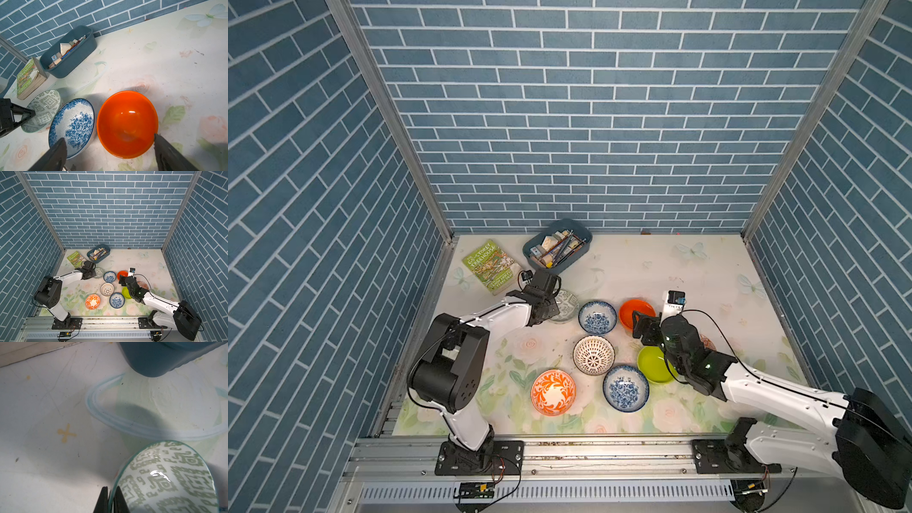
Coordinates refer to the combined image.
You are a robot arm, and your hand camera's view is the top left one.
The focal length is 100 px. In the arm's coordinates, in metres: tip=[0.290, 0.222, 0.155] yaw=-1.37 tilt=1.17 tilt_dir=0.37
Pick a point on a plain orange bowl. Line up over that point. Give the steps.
Plain orange bowl: at (126, 123)
Spot straight below the gripper: (130, 153)
Offset right in the image ≈ -0.010 m
Offset up in the image ≈ 0.057 m
Image right, in the arm's axes = (cos(yaw), sin(yaw)) = (cos(-1.37), sin(-1.37)) = (0.199, -0.980)
Image up, in the arm's axes = (-sin(yaw), cos(yaw)) = (0.980, 0.199)
Move = offset right × image right + offset up × image up = -0.010 × (0.199, -0.980) + 0.057 × (0.980, 0.199) = (0.054, 0.021) m
New position = tip + move = (0.290, 0.222) + (0.054, 0.021) = (0.344, 0.243) m
Length of the move = √(0.054² + 0.021²) = 0.058 m
Lined up to begin with (within 0.02 m)? 0.058 ≥ 0.02, so no
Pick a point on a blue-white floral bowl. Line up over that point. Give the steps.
Blue-white floral bowl: at (73, 126)
Spot straight below the gripper: (130, 153)
Offset right in the image ≈ -0.149 m
Offset up in the image ≈ 0.064 m
Image right, in the arm's axes = (cos(yaw), sin(yaw)) = (cos(-1.37), sin(-1.37)) = (0.199, -0.980)
Image up, in the arm's axes = (-sin(yaw), cos(yaw)) = (0.980, 0.199)
Move = offset right × image right + offset up × image up = -0.149 × (0.199, -0.980) + 0.064 × (0.980, 0.199) = (0.033, 0.159) m
New position = tip + move = (0.290, 0.222) + (0.033, 0.159) = (0.323, 0.381) m
Length of the move = √(0.033² + 0.159²) = 0.162 m
Lined up to begin with (within 0.02 m)? 0.162 ≥ 0.02, so no
